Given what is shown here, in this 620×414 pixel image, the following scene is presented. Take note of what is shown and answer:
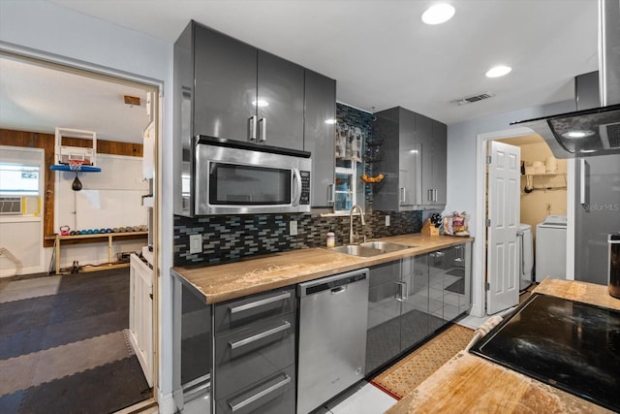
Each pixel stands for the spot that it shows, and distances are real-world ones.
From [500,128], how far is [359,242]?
2051 millimetres

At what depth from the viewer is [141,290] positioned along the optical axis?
7.11ft

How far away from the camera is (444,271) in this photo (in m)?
2.80

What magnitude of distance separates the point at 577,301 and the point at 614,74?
1.05 meters

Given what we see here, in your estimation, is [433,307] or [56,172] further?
[56,172]

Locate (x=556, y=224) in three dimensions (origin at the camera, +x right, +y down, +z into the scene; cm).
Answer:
(367, 26, 410)

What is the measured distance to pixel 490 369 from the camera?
2.60 feet

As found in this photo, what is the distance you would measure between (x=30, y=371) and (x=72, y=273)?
11.2 ft

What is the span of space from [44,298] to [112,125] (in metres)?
2.65

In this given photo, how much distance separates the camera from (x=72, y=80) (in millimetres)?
2756

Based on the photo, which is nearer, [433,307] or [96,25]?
[96,25]

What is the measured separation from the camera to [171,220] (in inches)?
69.7

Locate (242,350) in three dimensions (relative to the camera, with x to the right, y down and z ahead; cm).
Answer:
(-33, 71, 135)

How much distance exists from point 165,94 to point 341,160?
5.52 ft

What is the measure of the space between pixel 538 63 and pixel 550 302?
5.48ft

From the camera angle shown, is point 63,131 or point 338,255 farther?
point 63,131

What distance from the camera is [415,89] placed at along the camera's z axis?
2443 millimetres

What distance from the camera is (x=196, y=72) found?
1.51 metres

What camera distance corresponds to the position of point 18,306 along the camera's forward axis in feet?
11.2

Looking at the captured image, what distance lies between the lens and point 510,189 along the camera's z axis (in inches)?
135

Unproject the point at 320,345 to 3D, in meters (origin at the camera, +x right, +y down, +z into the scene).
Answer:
(0.06, 0.84, 1.67)

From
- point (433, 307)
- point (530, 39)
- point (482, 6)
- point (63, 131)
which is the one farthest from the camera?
point (63, 131)

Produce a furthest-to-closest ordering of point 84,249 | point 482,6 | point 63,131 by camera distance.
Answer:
point 84,249 > point 63,131 > point 482,6
